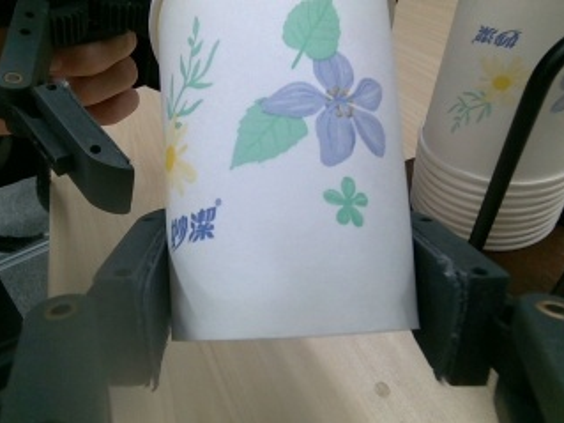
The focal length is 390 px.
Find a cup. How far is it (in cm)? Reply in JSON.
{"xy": [292, 177], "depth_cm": 6.4}
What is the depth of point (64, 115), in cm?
10.8
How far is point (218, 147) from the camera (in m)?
0.067
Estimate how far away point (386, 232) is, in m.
0.069
